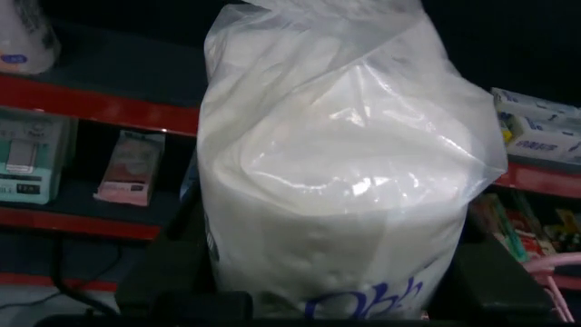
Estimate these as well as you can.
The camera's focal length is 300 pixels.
Give me the depth of point x=33, y=306. Measure in inches. Answer in JSON.
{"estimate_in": 36.6}
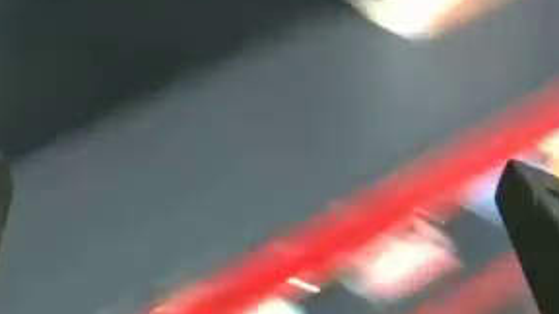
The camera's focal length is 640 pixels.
Give me the depth of point x=16, y=154. Measure in inches. Answer in JSON.
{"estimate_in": 17.6}
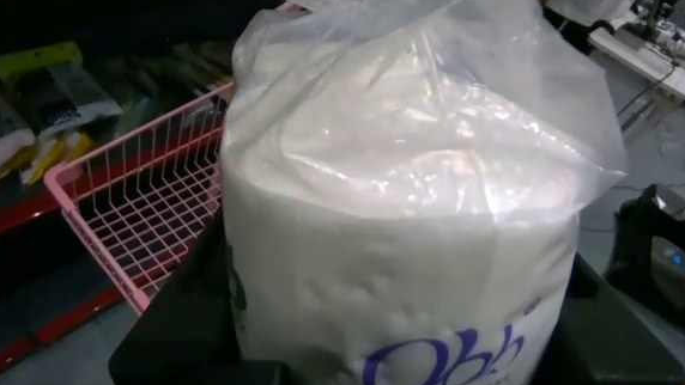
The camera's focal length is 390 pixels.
Give me the depth of point x=682, y=81. Measure in inches. Answer in JSON.
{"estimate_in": 50.8}
